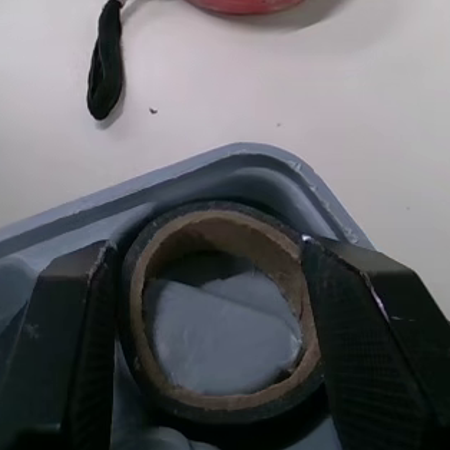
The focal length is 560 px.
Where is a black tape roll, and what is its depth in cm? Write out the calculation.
Position in the image: (237, 230)
Edge pixels: (196, 204), (234, 430)
Span in the image = sqrt((234 - 196)^2 + (430 - 204)^2) = 229 px
Actual span ≈ 4.2 cm
Distance from the camera = focal length * actual span / span in the image = 560 * 4.2 / 229 = 10.3 cm
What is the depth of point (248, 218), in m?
0.109
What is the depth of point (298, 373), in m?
0.094
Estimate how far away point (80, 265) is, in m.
0.096
